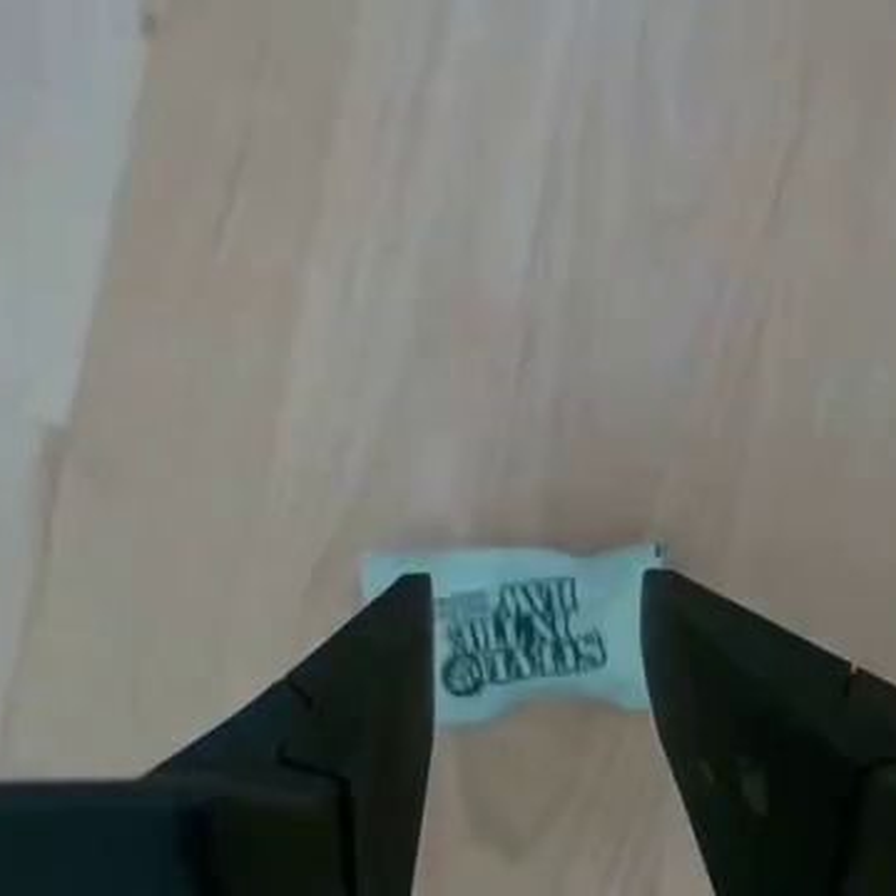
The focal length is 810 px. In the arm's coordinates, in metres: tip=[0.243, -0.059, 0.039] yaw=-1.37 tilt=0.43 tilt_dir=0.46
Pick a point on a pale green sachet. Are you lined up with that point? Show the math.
Pale green sachet: at (536, 608)
Where the gripper would land: (539, 569)
Offset right in the image: about -0.001 m
Offset up in the image: about -0.008 m
Image right, in the arm's axes = (cos(yaw), sin(yaw)) = (cos(-1.37), sin(-1.37)) = (0.199, -0.980)
Image up, in the arm's axes = (-sin(yaw), cos(yaw)) = (0.980, 0.199)
Move = offset right * image right + offset up * image up = -0.001 * (0.199, -0.980) + (-0.008) * (0.980, 0.199) = (-0.008, -0.001) m
Goal = tip + move = (0.243, -0.059) + (-0.008, -0.001) = (0.235, -0.060) m
Distance to move = sqrt((-0.008)^2 + (-0.001)^2) = 0.008 m
Lined up (within 0.02 m)? 0.008 < 0.02, so yes
